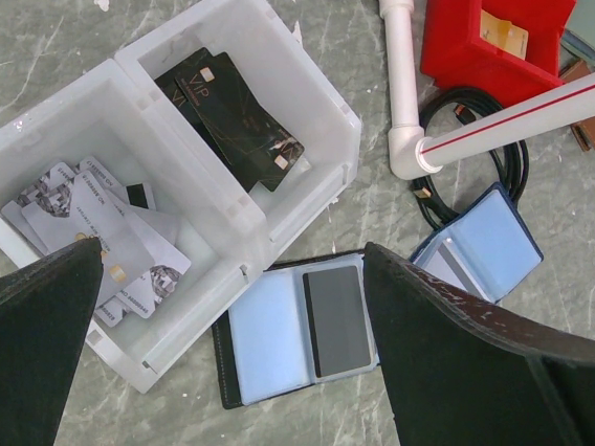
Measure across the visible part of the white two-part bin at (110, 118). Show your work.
Actual span ≈ 17.8 cm
Edges: (87, 72), (262, 271)
Apparent span = √((262 - 87)² + (271 - 72)²) = 265 px
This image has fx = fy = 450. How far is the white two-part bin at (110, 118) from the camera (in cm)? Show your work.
Depth = focal length × actual span / apparent span = 450 × 17.8 / 265 = 30.2 cm
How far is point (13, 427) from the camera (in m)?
0.095
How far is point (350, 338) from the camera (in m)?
0.384
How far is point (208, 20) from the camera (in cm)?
32.3
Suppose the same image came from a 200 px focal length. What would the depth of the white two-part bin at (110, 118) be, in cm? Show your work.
Depth = focal length × actual span / apparent span = 200 × 17.8 / 265 = 13.4 cm
